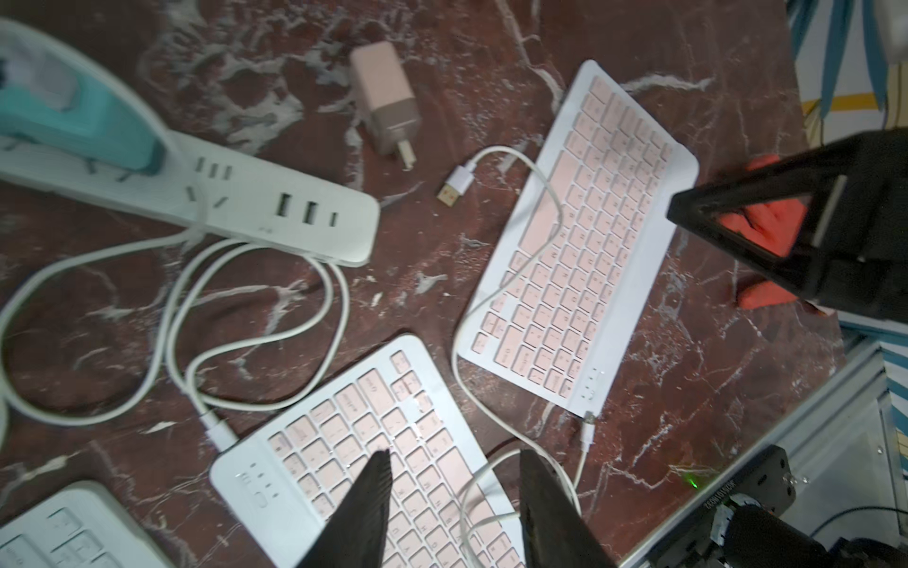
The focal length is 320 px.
1. how much do we translate the arm in the plane at right angles to the fingers to target the white power strip
Answer in cm.
left: 13.4 cm, up: 5.1 cm
2. Please report the up or down distance, in the wrist camera image, between the gripper's pointing line and the pink charger. Answer in cm.
up: 9.4 cm
3. With respect to the gripper, is the pink charger located on the left or on the right?
left
4. how far forward along the tool axis is the pink charger relative to the finger tips
Answer in cm.
14.1 cm
5. Estimate how much forward motion is left before the fingertips draw even with the white power strip. Answer in cm.
10.5 cm
